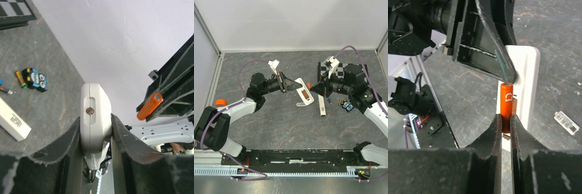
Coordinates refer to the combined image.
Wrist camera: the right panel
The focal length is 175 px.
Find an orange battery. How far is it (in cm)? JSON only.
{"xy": [506, 101], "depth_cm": 13.9}
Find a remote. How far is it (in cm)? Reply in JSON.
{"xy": [527, 77], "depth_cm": 19.4}
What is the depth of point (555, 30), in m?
0.505
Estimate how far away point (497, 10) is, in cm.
22.9
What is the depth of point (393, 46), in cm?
28.3
